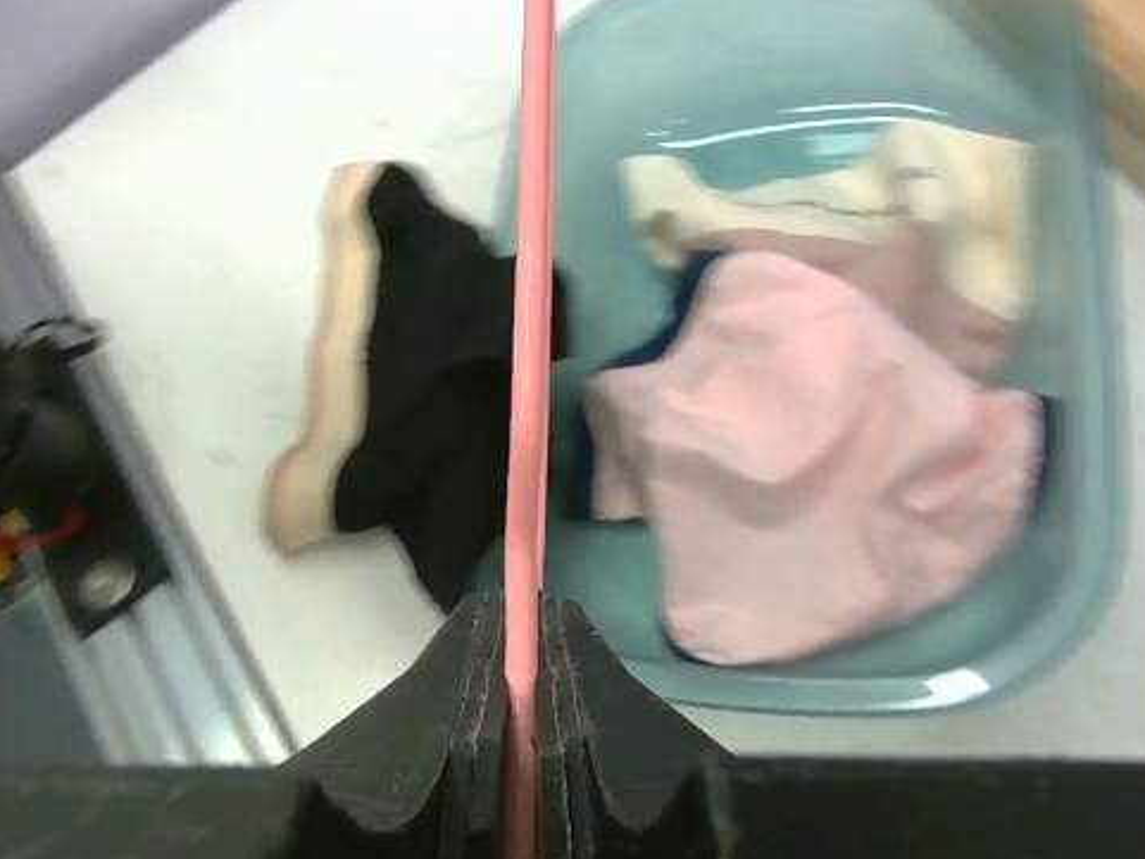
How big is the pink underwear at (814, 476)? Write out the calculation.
True size: about 16.1 cm
Endpoints: (680, 330), (933, 605)
Size in the image = sqrt((933 - 680)^2 + (605 - 330)^2) = 374 px
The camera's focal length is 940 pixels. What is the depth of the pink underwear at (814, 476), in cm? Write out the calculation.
Depth = focal length * true size / size in the image = 940 * 16.1 / 374 = 40.5 cm
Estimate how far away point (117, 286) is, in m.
0.60
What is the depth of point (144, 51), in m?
0.67
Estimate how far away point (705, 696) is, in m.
0.33
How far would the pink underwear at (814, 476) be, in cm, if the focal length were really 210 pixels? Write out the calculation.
Depth = focal length * true size / size in the image = 210 * 16.1 / 374 = 9.0 cm
